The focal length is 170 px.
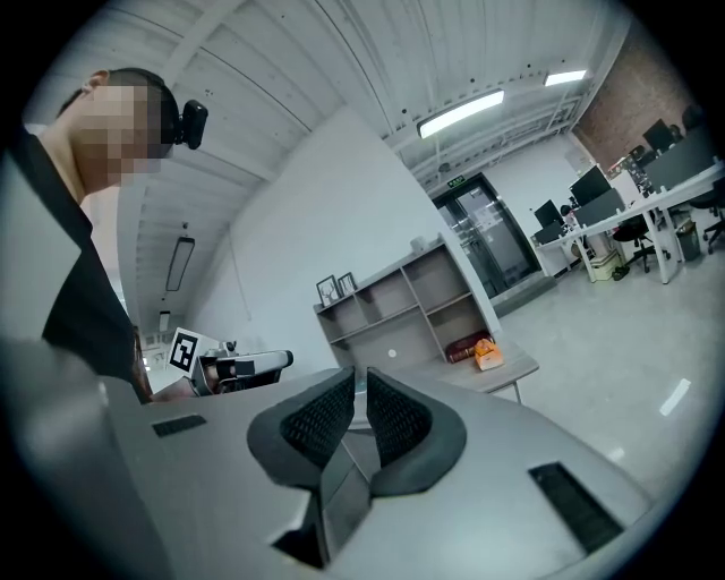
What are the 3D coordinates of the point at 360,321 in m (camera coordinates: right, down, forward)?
(-0.004, 0.220, 1.099)

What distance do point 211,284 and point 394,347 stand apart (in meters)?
2.690

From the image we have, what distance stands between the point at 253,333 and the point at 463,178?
398.7cm

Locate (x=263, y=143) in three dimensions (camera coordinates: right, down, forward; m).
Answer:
(-0.930, -1.370, 1.204)

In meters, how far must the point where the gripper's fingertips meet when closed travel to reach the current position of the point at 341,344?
1.076

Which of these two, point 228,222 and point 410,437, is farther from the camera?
point 228,222

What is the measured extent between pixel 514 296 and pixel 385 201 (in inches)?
132.84

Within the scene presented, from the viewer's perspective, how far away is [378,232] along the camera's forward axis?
1050mm

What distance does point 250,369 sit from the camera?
0.630ft

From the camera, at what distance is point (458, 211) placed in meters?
3.254

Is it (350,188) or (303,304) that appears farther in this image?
(303,304)

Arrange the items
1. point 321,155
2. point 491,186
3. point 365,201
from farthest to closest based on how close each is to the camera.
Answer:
point 491,186, point 321,155, point 365,201

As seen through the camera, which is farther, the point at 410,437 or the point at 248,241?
the point at 248,241

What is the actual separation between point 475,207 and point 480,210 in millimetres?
131

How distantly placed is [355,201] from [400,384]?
1.222 m

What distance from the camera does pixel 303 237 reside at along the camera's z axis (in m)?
1.303

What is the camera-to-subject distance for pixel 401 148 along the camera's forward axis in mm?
1731

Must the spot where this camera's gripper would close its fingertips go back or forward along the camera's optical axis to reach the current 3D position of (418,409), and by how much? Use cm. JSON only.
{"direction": "back", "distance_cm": 4.3}

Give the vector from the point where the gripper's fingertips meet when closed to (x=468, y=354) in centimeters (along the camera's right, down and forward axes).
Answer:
(50.8, 25.9, 58.9)

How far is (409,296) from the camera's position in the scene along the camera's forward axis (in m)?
0.977

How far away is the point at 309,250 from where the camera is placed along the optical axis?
127.4cm

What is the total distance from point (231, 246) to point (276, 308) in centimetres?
116.0

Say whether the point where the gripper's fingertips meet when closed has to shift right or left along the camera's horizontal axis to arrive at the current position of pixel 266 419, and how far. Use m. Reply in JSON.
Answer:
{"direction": "left", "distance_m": 0.028}

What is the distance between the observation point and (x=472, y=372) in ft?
1.870

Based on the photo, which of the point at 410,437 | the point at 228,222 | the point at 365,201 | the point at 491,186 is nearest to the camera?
the point at 410,437

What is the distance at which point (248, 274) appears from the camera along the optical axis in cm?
161.8

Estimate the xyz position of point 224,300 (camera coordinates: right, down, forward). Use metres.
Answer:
(-1.763, 0.173, 1.868)
